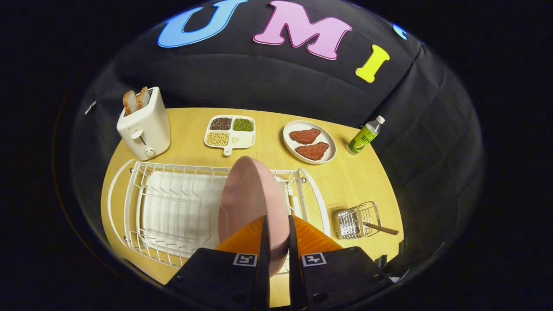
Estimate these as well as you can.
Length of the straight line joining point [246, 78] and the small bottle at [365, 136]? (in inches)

The straight-line distance between point [246, 78] and the small bottle at [365, 136] is 19.3 inches.

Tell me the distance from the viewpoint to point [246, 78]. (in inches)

Measured from the camera, point [246, 78] is 16.3 inches away.

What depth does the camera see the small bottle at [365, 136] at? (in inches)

Looking through the camera, the small bottle at [365, 136] is about 17.2 inches away.

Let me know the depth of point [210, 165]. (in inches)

The range from the camera to point [210, 165] is 12.6 inches.

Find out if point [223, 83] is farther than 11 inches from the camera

Yes

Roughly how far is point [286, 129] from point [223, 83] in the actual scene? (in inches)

Measured in 3D, the distance from point [286, 129] to point [223, 83] is 12.0 inches.

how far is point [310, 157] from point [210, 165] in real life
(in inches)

The distance from point [210, 165] to point [310, 157] is 11.1 inches.

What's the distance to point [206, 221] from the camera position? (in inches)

From the viewpoint of this photo, point [206, 221] is 9.3 inches away.

